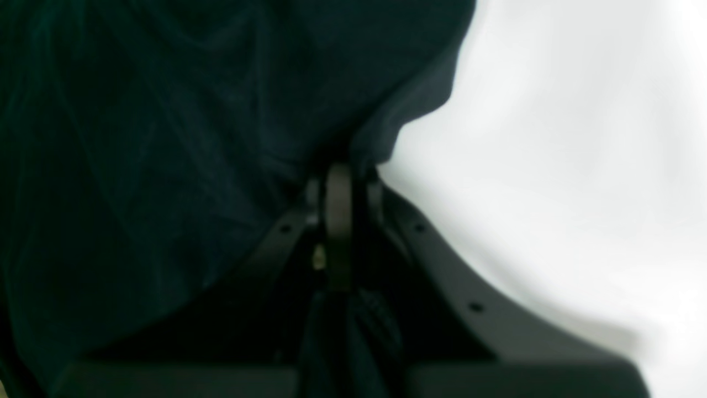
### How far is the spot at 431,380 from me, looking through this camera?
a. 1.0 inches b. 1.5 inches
b

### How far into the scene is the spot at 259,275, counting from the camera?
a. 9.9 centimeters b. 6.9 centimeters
b

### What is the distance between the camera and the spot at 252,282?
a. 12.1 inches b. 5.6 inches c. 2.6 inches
c

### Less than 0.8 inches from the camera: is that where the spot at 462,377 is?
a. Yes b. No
b

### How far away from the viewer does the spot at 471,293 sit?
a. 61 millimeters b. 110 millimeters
a

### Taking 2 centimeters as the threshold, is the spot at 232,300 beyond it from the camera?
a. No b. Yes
b

